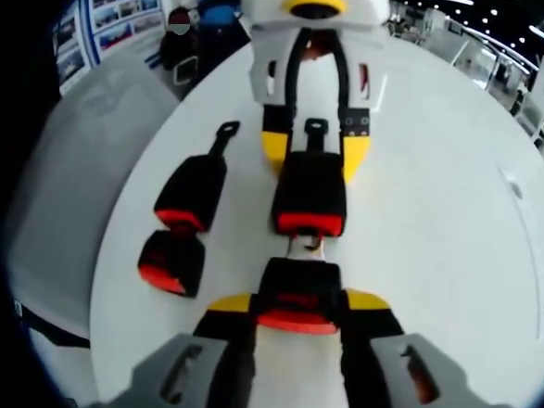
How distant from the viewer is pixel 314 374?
9.0 cm

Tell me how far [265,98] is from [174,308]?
0.177 meters

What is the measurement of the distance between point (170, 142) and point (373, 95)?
262mm

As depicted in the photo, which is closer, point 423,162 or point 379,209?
point 379,209

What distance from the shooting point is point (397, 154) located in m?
0.179

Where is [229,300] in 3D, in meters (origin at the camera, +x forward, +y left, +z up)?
(0.092, 0.023, -0.051)

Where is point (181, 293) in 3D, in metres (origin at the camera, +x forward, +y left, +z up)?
(0.121, 0.068, -0.064)

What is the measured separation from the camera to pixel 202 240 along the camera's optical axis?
156 mm

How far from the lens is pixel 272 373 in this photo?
0.095 m

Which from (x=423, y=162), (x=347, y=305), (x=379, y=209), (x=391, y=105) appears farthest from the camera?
(x=391, y=105)

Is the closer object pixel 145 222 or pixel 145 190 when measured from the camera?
pixel 145 222

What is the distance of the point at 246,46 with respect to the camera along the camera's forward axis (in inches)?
23.54

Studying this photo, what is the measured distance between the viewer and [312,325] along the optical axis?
9.3cm

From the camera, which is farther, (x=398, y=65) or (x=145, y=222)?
(x=398, y=65)

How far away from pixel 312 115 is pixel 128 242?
269mm

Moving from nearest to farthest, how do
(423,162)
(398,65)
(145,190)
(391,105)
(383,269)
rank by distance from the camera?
(383,269) → (423,162) → (145,190) → (391,105) → (398,65)

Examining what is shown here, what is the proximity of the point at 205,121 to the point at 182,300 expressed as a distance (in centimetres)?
24.0

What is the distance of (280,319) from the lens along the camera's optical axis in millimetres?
98

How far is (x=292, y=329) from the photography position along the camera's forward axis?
3.83 inches

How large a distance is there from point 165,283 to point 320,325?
107mm

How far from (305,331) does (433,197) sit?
0.554 feet

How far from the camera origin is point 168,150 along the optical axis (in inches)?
9.45

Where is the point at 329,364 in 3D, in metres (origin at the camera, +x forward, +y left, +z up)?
(0.092, -0.035, -0.106)
